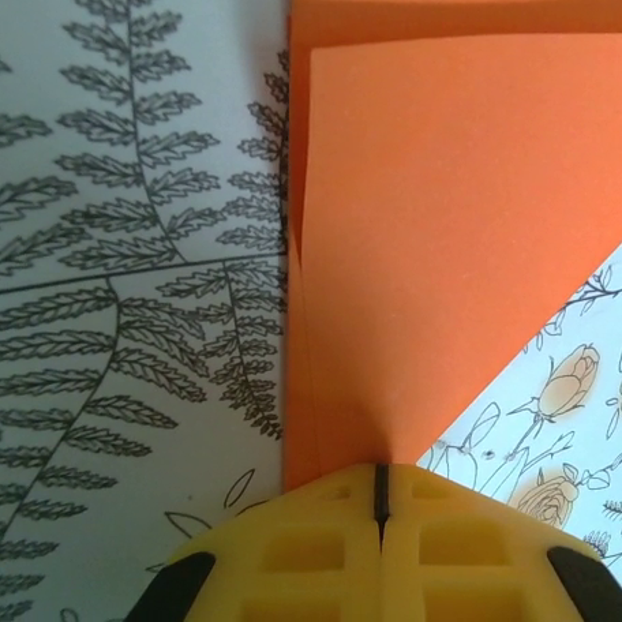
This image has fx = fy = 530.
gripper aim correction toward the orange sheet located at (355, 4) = 4 millimetres left, 76 millimetres up
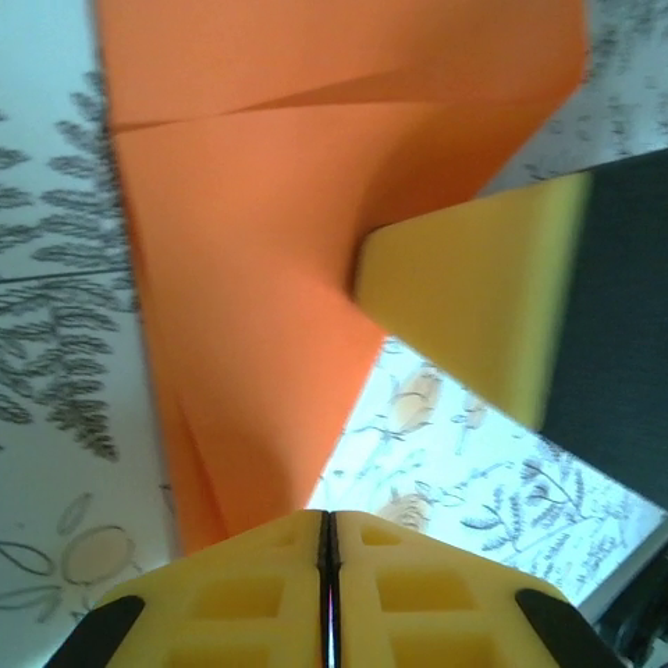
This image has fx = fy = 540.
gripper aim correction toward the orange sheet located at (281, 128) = 8 millimetres left, 64 millimetres up
